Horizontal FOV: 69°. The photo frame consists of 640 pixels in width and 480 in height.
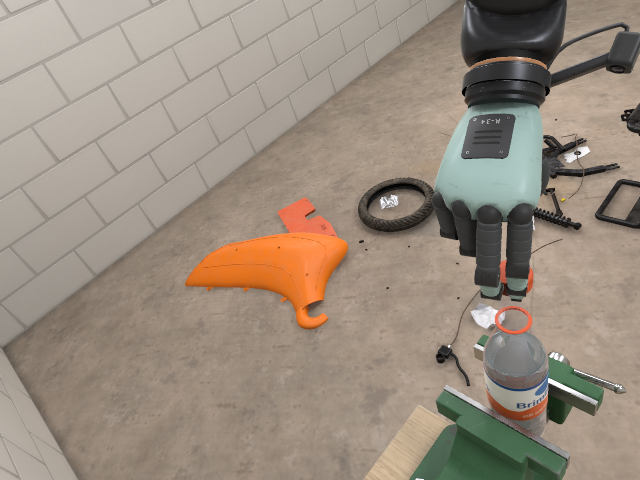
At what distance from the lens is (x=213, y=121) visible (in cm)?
308.5

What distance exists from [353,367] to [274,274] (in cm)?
65.8

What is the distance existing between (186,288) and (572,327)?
1811 mm

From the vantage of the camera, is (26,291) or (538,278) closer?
(538,278)

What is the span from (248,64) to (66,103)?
118.8 centimetres

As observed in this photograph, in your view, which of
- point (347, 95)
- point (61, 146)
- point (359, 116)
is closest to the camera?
point (61, 146)

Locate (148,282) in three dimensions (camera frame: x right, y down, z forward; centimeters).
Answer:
(-96.3, 23.9, 263.7)

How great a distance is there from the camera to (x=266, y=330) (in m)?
2.112

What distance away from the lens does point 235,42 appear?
3.033 metres

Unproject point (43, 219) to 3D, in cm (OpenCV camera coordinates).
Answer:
(-149.2, -11.1, 253.4)

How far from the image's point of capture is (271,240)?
2.417 meters

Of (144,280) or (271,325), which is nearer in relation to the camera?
(271,325)

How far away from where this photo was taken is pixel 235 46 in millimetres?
3041

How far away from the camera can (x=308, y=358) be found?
6.335 ft

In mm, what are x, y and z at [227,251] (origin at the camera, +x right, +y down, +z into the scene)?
(-488, 61, 2480)

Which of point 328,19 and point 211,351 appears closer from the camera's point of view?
point 211,351

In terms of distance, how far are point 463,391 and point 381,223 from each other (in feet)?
3.122

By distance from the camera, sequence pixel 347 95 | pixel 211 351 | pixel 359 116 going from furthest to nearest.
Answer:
pixel 347 95, pixel 359 116, pixel 211 351

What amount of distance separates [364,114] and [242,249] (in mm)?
1529

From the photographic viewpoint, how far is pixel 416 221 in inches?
90.92

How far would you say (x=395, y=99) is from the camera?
3420 millimetres

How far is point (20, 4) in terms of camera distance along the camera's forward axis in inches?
86.42

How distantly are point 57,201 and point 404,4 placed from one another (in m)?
3.203
